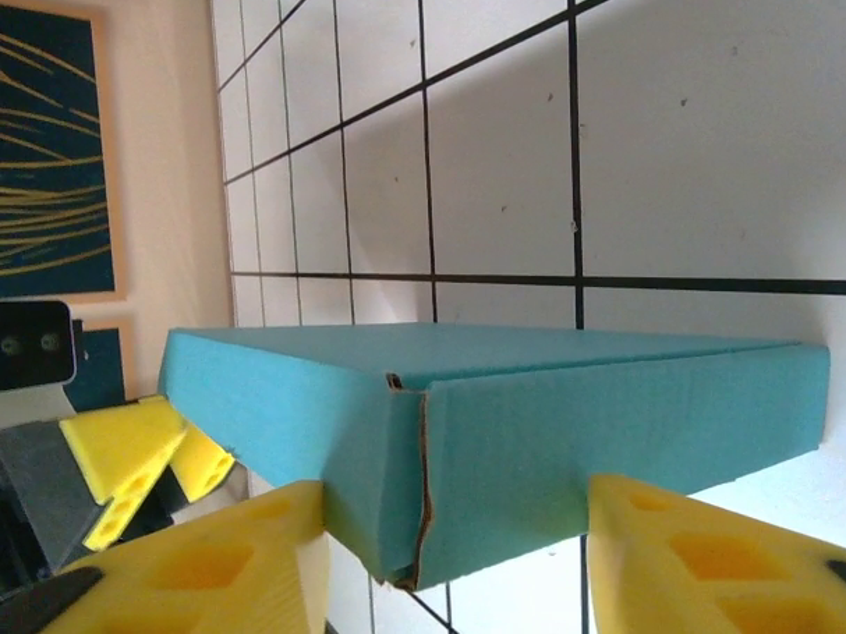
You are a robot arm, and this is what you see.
### I'd like the distance from the camera to the paper box near column 456, row 439. Answer in a sentence.
Measured from the camera, the paper box near column 456, row 439 is 3.2 inches away.

### wrist view, fingers at the paper box near column 456, row 439, up or down? Answer in a sentence.
Pointing the TCP at the paper box near column 456, row 439 means moving it in the image up.

